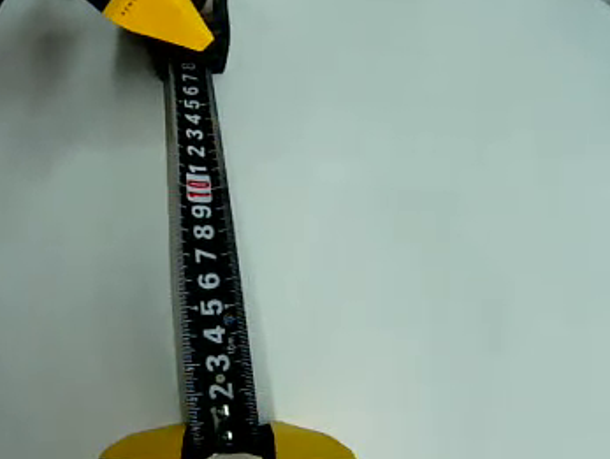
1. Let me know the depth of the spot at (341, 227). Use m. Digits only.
0.159
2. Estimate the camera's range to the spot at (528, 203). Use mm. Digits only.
180
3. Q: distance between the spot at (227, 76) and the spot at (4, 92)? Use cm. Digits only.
14.9
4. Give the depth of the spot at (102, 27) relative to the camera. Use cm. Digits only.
19.5
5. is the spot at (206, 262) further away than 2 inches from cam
yes
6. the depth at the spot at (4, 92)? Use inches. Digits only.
6.6
